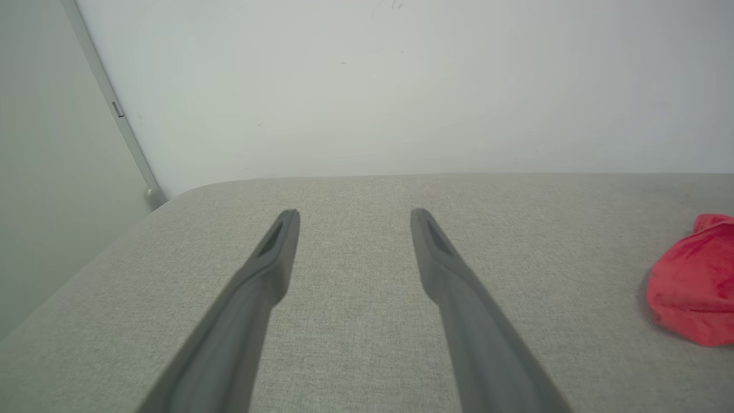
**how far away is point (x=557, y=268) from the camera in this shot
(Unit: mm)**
It's roughly 253 mm from the lens.

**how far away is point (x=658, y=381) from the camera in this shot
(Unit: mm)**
It's roughly 168 mm from the lens.

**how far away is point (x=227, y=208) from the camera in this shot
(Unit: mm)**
It's roughly 402 mm from the lens.

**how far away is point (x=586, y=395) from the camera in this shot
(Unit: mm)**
It's roughly 167 mm from the lens.

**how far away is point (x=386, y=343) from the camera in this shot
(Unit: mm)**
It's roughly 207 mm from the lens.

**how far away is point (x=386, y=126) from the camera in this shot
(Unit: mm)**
It's roughly 627 mm from the lens.

